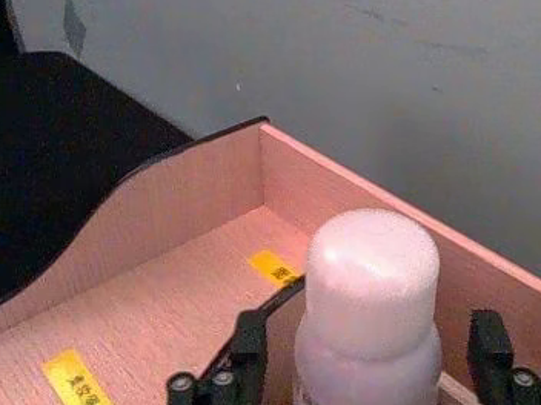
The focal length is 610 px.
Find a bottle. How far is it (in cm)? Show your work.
Location: (366, 355)
Edges: (297, 336), (437, 336)
Apparent span = 437 - 297 = 140 px
Physical span: about 3.9 cm
Depth = focal length * physical span / apparent span = 610 * 3.9 / 140 = 17.0 cm
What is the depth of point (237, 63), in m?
0.504
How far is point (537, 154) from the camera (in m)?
0.323
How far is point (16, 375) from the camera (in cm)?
25.1
